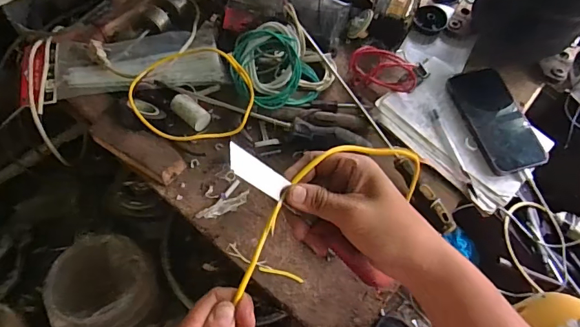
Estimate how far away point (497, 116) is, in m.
0.575
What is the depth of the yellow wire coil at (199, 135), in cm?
55.7
